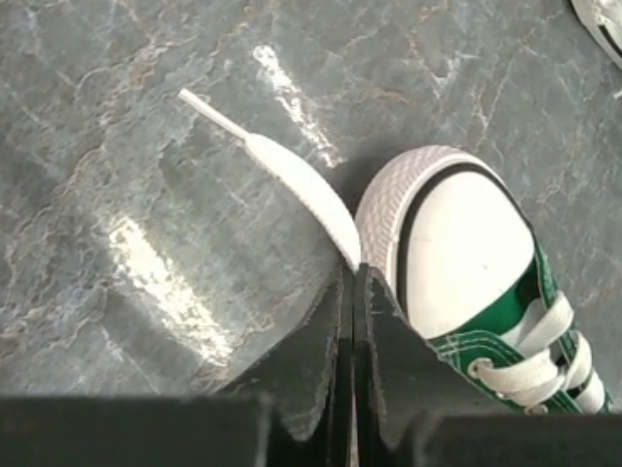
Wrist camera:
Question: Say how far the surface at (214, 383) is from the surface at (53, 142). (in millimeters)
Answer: About 93 millimeters.

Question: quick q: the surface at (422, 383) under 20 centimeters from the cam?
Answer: Yes.

